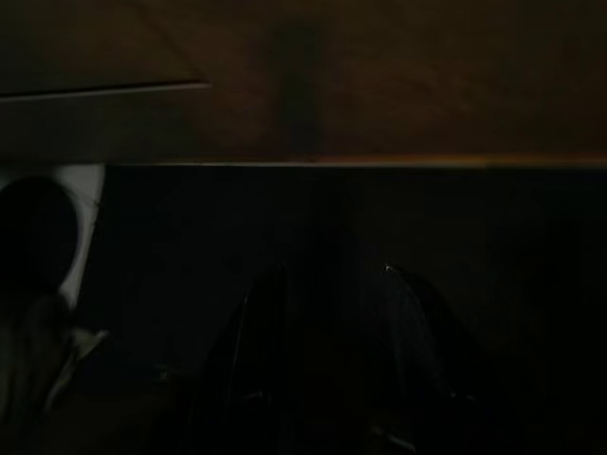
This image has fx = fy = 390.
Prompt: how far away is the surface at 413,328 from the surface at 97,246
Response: About 38.7 inches

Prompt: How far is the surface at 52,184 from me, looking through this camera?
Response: About 38.9 inches

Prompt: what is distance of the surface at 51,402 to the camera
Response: About 33.8 inches

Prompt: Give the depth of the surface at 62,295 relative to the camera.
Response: About 36.5 inches

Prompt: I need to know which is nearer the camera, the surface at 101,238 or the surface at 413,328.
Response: The surface at 413,328

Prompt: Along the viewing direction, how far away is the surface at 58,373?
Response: About 34.3 inches

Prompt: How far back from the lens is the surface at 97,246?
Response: About 36.3 inches

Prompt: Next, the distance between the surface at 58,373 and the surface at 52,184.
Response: About 18.3 inches

